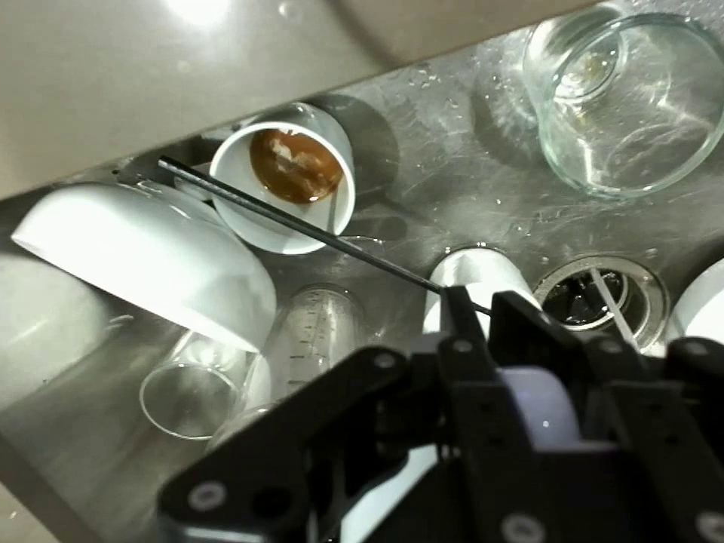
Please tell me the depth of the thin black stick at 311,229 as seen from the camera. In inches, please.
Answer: 13.8 in.
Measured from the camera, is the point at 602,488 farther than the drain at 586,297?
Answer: no
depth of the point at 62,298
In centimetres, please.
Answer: The depth is 40.7 cm.
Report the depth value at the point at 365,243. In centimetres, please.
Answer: Roughly 43.8 cm from the viewpoint.
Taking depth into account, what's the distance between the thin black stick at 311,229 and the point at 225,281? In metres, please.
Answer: About 0.062 m.
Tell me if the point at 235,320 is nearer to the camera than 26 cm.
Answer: no
